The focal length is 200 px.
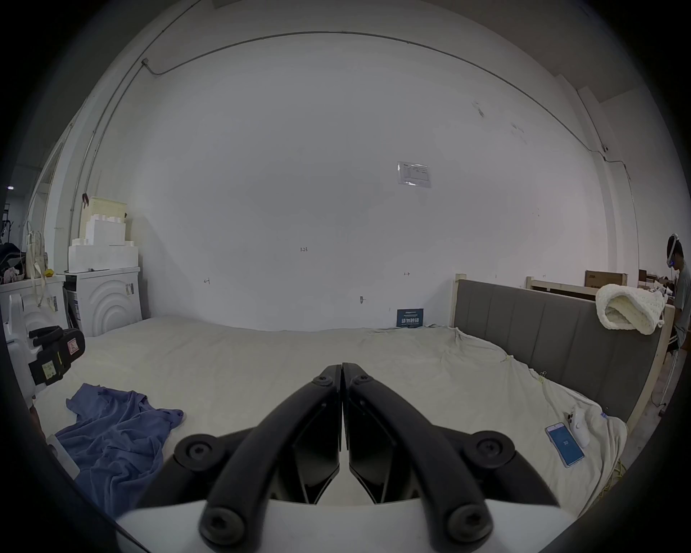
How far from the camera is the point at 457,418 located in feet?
1.301

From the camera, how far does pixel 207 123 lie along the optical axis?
101.7 cm

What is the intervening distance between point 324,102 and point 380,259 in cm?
116.9

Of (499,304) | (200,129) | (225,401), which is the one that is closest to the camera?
(225,401)

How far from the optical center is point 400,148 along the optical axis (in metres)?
1.142

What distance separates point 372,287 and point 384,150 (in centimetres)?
87.6

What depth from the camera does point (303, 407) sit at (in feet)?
0.214

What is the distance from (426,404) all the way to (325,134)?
1.459 metres

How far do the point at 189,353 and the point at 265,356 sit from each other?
345mm

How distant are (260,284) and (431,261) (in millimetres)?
1055

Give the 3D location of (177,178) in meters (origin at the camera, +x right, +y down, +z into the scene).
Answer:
(-1.220, -0.720, 1.040)

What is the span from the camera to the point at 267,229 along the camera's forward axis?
112.6 centimetres

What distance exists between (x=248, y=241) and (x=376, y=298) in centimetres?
83.7

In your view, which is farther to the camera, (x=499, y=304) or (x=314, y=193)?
(x=314, y=193)

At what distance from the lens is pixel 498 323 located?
737 mm

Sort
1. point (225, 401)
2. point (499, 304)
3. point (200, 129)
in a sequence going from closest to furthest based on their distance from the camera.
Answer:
point (225, 401)
point (499, 304)
point (200, 129)

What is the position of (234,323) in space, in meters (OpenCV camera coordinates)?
(-0.701, 0.295, 1.148)

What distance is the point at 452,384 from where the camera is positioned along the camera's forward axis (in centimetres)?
54.7

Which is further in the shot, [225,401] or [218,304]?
[218,304]

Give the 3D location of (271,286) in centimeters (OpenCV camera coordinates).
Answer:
(-43.3, 5.7, 115.1)

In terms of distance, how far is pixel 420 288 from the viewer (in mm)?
1216

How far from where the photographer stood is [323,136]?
1101 mm
